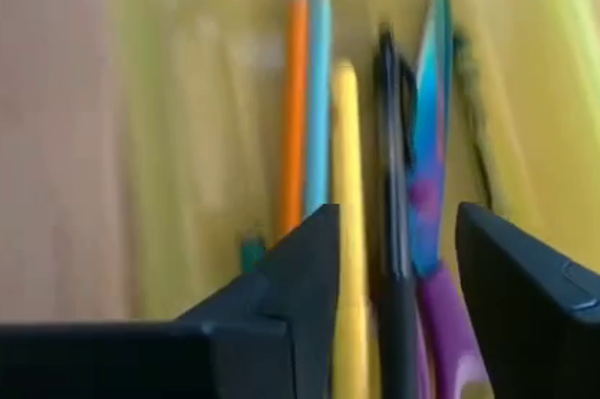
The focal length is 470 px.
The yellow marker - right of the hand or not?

no

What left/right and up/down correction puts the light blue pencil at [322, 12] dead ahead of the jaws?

left 2.2 centimeters; up 4.1 centimeters

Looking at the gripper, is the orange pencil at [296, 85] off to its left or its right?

left

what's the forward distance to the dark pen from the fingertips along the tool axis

approximately 6.6 centimeters

